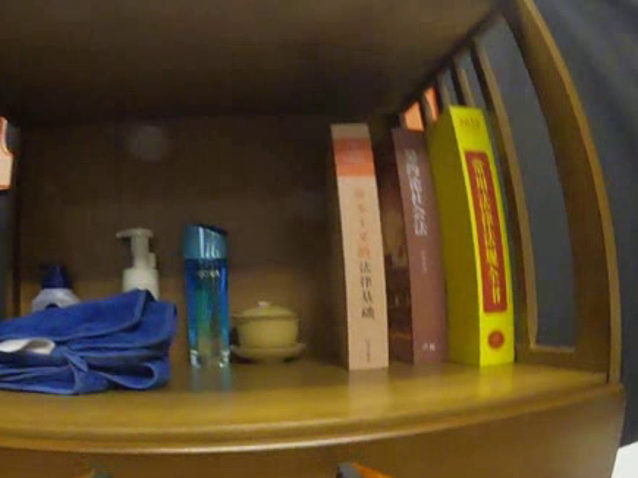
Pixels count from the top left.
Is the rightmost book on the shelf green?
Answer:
No, it's yellow
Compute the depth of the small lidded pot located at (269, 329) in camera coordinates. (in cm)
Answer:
58.2 cm.
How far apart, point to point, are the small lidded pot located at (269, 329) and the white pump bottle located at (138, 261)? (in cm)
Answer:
20.6 cm.
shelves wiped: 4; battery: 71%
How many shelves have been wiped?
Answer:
4 shelves
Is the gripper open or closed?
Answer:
Can't tell from this view
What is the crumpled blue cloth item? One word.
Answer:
Towel
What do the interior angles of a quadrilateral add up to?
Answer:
They add up to 360 degrees.
